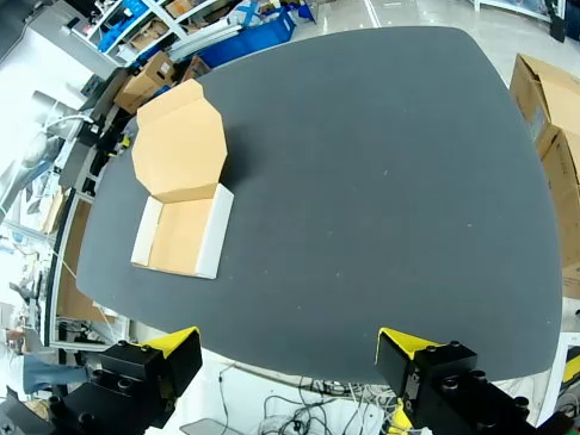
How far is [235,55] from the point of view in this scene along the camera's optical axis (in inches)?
85.53

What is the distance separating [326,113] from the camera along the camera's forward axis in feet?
1.328

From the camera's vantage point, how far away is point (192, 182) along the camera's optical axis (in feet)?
1.316

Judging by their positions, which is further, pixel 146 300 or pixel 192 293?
pixel 146 300

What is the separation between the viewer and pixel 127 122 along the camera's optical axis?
6.366 ft

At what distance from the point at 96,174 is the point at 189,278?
220.6cm

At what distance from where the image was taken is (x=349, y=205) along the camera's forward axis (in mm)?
327

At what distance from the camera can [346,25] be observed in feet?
5.892

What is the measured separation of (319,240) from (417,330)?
0.169m

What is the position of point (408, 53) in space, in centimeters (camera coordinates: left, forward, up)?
(-24.2, 39.2, 34.3)

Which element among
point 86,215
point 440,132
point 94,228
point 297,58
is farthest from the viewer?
point 86,215

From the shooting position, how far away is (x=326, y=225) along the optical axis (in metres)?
0.329

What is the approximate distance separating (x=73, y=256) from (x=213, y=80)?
1.416 m

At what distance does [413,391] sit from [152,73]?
2.375 m

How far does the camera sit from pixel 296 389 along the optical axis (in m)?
0.832

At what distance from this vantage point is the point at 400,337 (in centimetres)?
8.7

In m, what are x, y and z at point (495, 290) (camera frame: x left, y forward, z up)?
(-0.241, 0.211, -0.078)

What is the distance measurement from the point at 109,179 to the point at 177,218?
51.4 cm

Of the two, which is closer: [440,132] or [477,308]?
[477,308]

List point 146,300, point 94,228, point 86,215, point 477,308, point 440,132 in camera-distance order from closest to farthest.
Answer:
1. point 477,308
2. point 440,132
3. point 146,300
4. point 94,228
5. point 86,215

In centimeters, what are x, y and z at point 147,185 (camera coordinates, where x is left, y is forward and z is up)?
(28.9, 45.1, 7.0)

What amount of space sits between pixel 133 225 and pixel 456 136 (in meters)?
0.679

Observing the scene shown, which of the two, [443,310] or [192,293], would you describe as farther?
[192,293]
